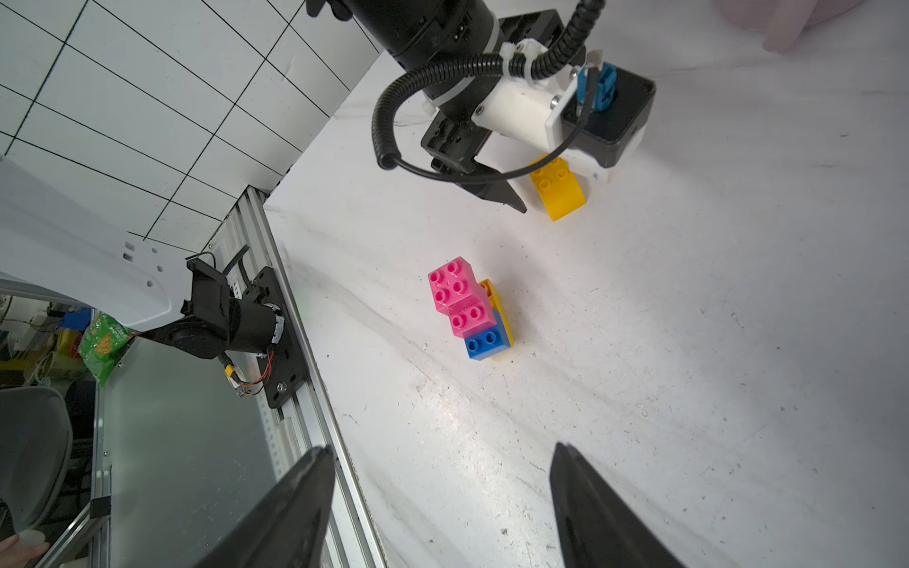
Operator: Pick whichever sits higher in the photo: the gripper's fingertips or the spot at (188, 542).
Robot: In the photo, the gripper's fingertips appear higher than the spot at (188, 542).
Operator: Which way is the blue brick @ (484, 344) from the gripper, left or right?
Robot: The blue brick @ (484, 344)? right.
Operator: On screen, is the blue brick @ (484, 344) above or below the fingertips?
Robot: The blue brick @ (484, 344) appears above the fingertips in the photo.
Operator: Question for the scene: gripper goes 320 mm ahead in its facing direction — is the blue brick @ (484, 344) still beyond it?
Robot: No
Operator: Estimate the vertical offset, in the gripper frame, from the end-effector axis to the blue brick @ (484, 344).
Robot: It's 71 mm down.
